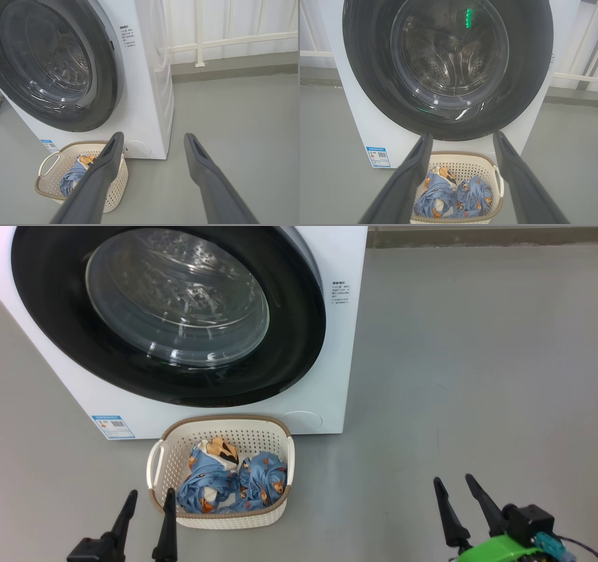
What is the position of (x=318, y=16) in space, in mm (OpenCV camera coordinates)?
(-856, -627, 1043)

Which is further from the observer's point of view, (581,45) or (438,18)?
(581,45)

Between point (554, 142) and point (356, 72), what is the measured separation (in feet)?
3.101

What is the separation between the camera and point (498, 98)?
0.421m

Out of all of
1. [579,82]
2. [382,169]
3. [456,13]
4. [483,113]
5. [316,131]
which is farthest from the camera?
[579,82]

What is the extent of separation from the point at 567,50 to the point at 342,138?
1.584 metres

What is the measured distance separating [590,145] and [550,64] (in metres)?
0.727

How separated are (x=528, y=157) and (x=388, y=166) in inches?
24.35

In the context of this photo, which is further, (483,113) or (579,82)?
(579,82)

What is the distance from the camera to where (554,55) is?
0.370m

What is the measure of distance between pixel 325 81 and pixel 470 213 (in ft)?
4.700

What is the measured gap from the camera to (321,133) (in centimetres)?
83.4

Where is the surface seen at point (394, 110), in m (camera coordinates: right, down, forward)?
(-0.150, -0.003, 0.449)

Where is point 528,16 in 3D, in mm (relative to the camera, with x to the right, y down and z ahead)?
(165, -200, 297)

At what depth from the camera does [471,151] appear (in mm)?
574

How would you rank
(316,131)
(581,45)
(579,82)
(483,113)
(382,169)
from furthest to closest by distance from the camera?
(579,82)
(581,45)
(316,131)
(382,169)
(483,113)

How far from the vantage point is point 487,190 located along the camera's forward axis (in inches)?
18.63

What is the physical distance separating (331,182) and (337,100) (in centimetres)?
69.7

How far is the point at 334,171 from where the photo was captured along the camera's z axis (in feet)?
2.127

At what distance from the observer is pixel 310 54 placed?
47.55 inches

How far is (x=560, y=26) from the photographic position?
33.3 cm

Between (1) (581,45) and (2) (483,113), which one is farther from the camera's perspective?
(1) (581,45)

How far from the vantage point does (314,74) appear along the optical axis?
128.1 cm
